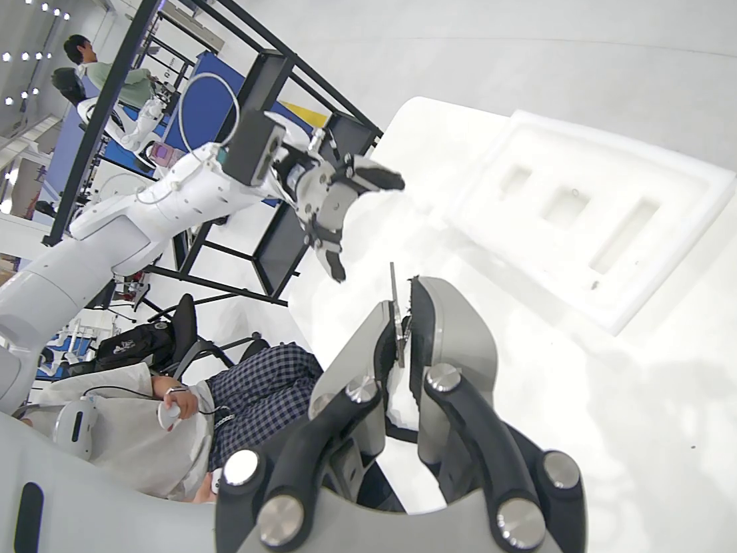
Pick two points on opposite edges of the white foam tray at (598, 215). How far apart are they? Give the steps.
Actual size ≈ 20.4 cm
Edge pixels: (534, 280), (629, 138)
Size in the image = √((629 − 534)² + (280 − 138)²) = 171 px
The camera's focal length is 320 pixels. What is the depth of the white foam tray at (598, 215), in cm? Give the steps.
Depth = focal length × actual size / size in the image = 320 × 20.4 / 171 = 38.2 cm
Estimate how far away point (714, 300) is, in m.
0.316
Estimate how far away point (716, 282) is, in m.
0.318
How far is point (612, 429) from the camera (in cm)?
34.6
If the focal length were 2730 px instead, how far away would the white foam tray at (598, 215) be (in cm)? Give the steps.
Depth = focal length × actual size / size in the image = 2730 × 20.4 / 171 = 325.7 cm
